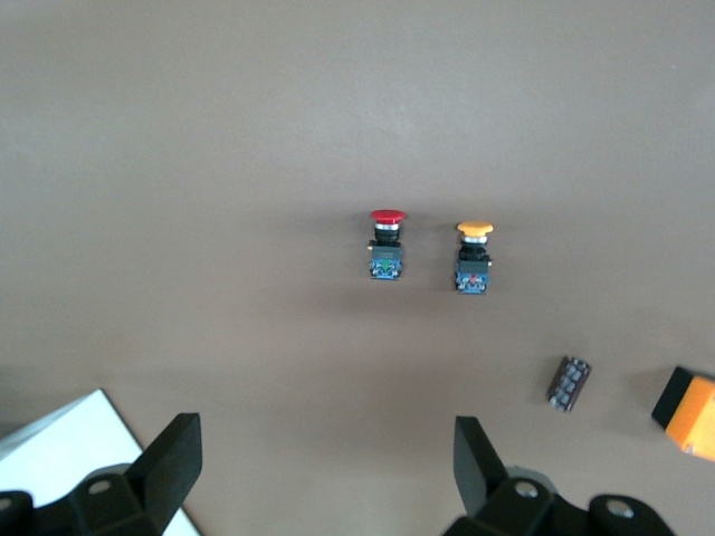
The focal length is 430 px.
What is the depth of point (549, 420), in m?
0.56
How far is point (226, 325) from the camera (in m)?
0.57
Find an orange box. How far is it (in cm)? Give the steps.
Pixel: (690, 411)
Edge pixels: (683, 367), (683, 450)
Span in pixels = 450 − 367 = 83 px
Physical span ≈ 9.5 cm
Depth = focal length × physical span / span in pixels = 430 × 9.5 / 83 = 49.2 cm
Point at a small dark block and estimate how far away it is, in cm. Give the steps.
Pixel: (568, 383)
Edge pixels: (555, 408), (580, 359)
Span in pixels = √((580 − 555)² + (408 − 359)²) = 55 px
Physical span ≈ 6.7 cm
Depth = focal length × physical span / span in pixels = 430 × 6.7 / 55 = 52.4 cm
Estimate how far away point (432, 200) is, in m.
0.51
